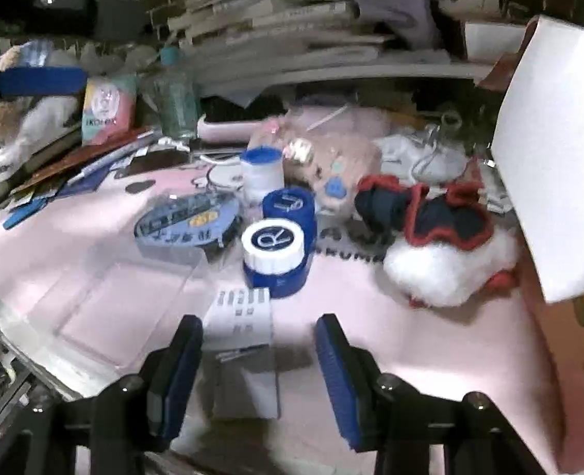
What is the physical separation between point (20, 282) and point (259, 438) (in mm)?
194

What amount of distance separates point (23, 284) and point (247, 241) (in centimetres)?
16.8

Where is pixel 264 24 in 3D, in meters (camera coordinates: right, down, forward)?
(-0.027, -0.264, 0.327)

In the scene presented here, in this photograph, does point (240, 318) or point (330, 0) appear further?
point (330, 0)

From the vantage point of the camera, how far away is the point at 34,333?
128mm

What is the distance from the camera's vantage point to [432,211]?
127 millimetres

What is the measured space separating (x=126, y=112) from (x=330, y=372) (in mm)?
379

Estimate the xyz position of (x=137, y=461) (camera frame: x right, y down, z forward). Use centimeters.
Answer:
(-3.0, 4.6, 4.7)

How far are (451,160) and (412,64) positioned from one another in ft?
0.324

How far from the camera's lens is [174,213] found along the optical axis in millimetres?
184

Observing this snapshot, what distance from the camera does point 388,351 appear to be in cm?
12.4

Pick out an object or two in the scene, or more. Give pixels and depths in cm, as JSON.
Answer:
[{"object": "blue cap", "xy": [262, 153], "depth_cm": 21.1}, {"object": "small leaflet", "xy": [243, 345], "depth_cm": 11.2}, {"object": "round blue tin", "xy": [186, 221], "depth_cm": 17.6}, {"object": "pink table", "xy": [441, 355], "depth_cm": 12.0}]

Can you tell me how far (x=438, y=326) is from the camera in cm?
13.2

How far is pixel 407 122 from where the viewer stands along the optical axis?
0.995 feet

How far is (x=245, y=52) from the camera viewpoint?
1.072 feet

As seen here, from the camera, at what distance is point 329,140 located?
0.708 ft

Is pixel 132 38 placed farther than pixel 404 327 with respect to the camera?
No
